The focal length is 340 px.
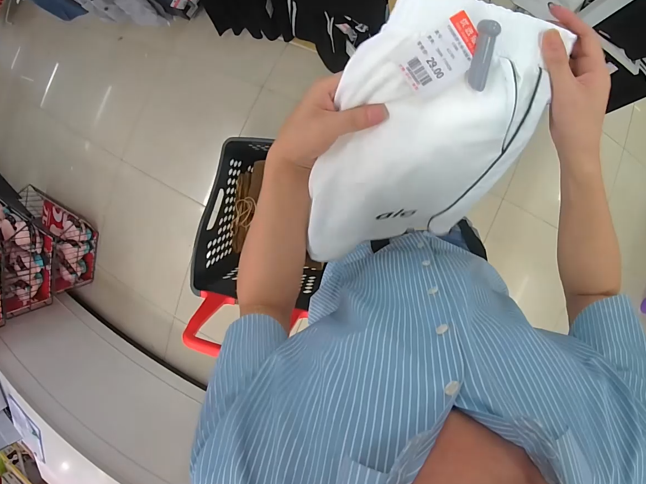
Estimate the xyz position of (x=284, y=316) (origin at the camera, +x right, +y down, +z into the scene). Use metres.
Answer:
(-0.051, 0.094, 0.423)

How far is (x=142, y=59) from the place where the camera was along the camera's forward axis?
137.9cm

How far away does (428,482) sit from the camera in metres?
0.15

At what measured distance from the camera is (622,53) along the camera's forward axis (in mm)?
414

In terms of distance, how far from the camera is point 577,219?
279 millimetres

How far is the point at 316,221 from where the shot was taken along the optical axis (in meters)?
0.37

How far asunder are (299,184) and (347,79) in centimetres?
12.0

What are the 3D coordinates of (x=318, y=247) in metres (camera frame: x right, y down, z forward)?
(-0.005, 0.007, 0.404)

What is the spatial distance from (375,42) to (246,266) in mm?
272

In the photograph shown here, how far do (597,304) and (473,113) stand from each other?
0.879 ft

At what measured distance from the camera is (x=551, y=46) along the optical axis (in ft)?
0.64

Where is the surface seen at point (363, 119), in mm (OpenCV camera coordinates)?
(33, -104, 274)

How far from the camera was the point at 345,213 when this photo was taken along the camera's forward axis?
0.35 m

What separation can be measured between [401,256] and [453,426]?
12.64 inches

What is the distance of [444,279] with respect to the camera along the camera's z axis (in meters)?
0.38

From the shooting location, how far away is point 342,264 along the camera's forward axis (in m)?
0.56

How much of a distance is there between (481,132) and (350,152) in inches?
4.64
